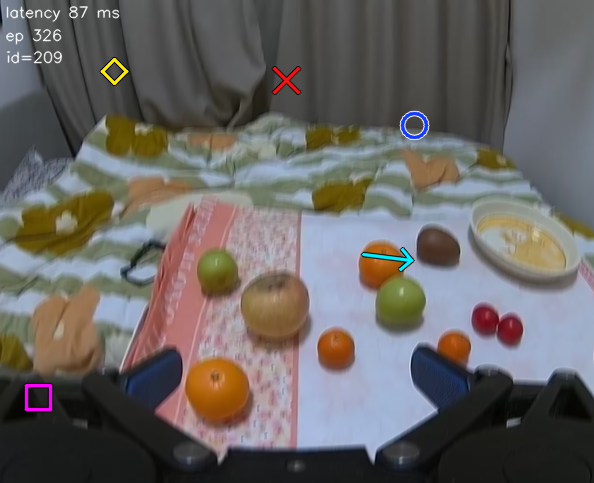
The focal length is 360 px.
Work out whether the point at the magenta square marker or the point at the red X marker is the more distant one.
the point at the red X marker

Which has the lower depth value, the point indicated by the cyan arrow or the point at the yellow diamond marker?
the point indicated by the cyan arrow

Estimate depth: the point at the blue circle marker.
1592mm

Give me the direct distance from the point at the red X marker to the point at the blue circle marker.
642mm

